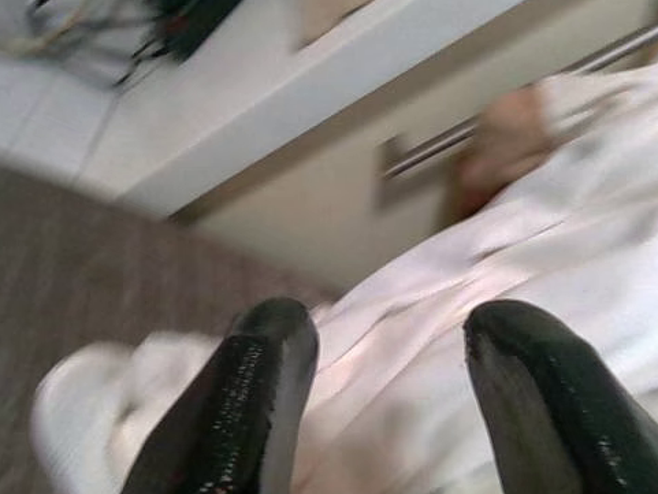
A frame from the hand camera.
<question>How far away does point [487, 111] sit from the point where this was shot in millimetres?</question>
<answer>Around 345 mm.</answer>
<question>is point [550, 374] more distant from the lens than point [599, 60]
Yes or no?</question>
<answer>No.</answer>
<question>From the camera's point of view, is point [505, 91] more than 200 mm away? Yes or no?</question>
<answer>Yes.</answer>
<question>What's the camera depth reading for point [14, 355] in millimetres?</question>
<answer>Around 309 mm.</answer>
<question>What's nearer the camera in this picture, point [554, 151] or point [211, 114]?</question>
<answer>Point [554, 151].</answer>
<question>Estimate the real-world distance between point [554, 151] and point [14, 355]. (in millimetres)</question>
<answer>Around 319 mm.</answer>
